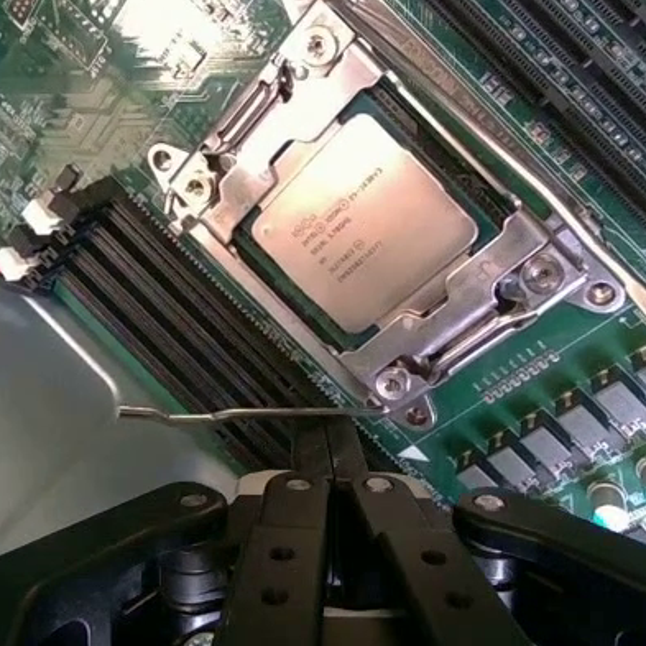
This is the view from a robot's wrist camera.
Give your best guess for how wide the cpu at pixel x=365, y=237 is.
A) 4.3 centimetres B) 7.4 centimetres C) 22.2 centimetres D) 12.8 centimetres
A
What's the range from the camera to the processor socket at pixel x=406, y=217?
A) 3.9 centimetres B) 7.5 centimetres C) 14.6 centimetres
C
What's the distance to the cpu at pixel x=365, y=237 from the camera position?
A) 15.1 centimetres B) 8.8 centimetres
A
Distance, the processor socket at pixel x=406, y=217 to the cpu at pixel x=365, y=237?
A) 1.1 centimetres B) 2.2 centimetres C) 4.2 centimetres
A
